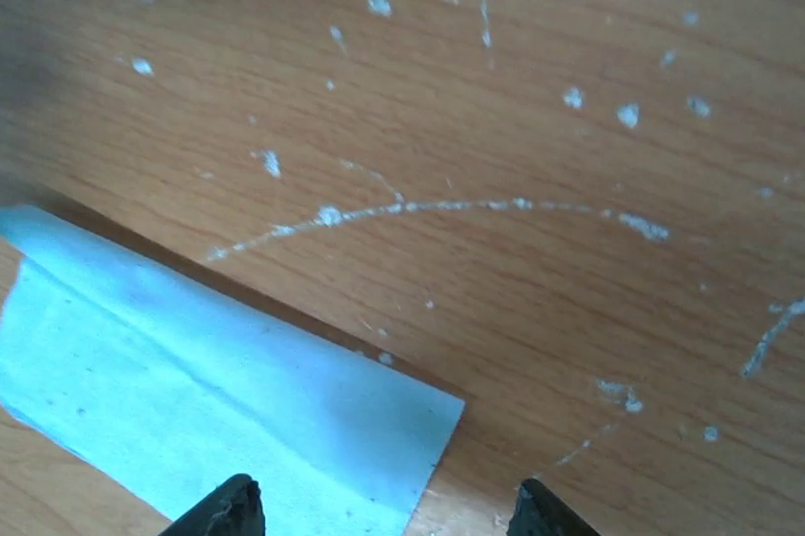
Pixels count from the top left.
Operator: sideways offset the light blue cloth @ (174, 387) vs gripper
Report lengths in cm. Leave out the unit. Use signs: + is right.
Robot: -5.8
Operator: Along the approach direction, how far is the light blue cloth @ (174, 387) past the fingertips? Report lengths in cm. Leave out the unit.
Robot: 4.9
